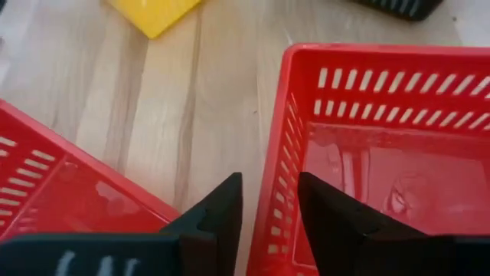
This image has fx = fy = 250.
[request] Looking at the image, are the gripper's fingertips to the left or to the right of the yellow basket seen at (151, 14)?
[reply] right
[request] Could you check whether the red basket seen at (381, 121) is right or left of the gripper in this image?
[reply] right
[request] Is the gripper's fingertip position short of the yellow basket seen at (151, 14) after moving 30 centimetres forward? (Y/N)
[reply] N
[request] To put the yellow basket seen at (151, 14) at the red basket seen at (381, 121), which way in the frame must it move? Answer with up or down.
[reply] down
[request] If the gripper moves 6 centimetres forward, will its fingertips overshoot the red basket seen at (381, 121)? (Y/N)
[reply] Y
